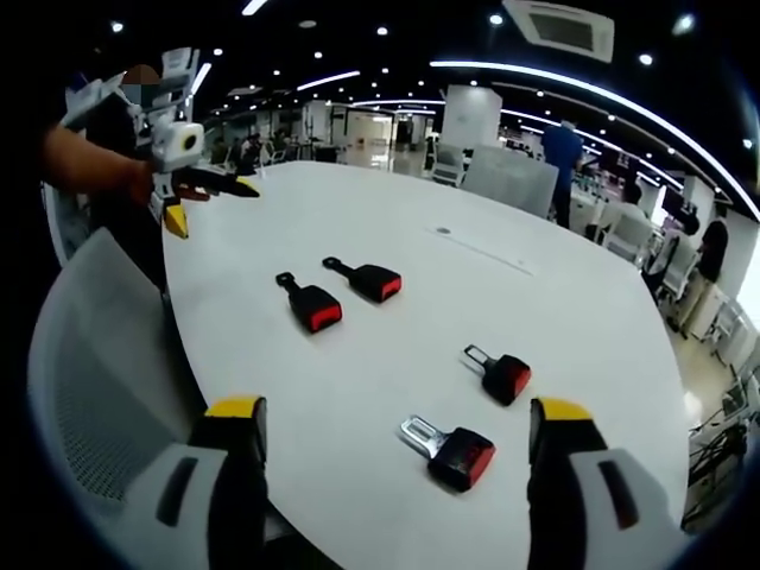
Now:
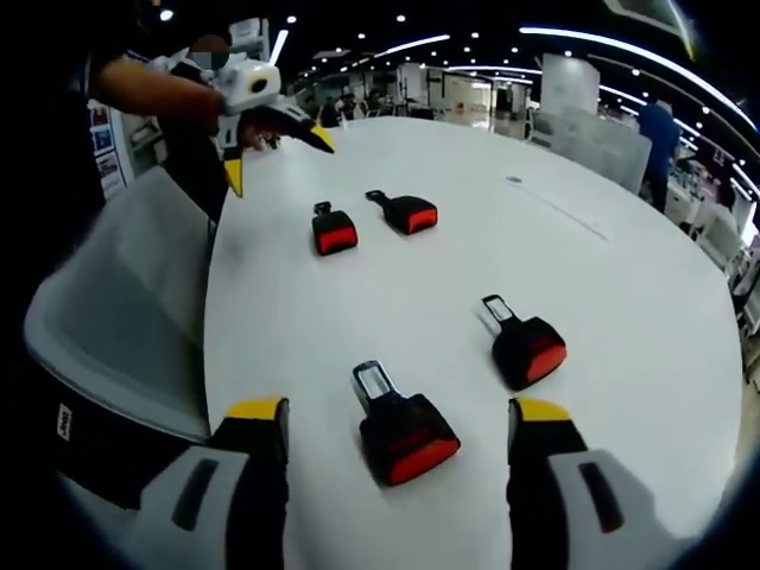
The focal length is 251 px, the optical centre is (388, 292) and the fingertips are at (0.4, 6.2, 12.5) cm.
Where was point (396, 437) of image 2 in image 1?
[459, 458]
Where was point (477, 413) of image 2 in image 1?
[490, 428]
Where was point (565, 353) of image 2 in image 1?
[530, 374]
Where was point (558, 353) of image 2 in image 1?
[526, 375]
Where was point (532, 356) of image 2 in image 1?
[514, 381]
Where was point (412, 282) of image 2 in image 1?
[402, 345]
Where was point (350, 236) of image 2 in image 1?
[336, 313]
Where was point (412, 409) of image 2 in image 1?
[459, 437]
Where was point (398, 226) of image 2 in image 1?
[369, 295]
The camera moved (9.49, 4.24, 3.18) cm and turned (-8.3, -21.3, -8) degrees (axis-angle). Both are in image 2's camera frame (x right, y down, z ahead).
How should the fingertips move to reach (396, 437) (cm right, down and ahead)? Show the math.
Match in image 1: (459, 458)
Lens distortion: too large to triangulate
Estimated depth ≈ 11.9 cm
Right of the camera ≈ 0.4 cm
Down from the camera ≈ 7.8 cm
From the fingertips = (right, down, depth) - fingertips = (0.4, 7.8, 11.9) - (0.4, 6.2, 12.5) = (0.0, 1.6, -0.6) cm
Is that point where the fingertips would close? maybe
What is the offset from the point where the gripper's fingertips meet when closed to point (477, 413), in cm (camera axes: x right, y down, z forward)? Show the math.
Match in image 1: (490, 428)
Lens distortion: too large to triangulate
Estimated depth ≈ 15.1 cm
Right of the camera ≈ 6.2 cm
Down from the camera ≈ 8.4 cm
From the fingertips = (right, down, depth) - fingertips = (6.2, 8.4, 15.1) - (0.4, 6.2, 12.5) = (5.8, 2.2, 2.6) cm
Is that point where the fingertips would close? no
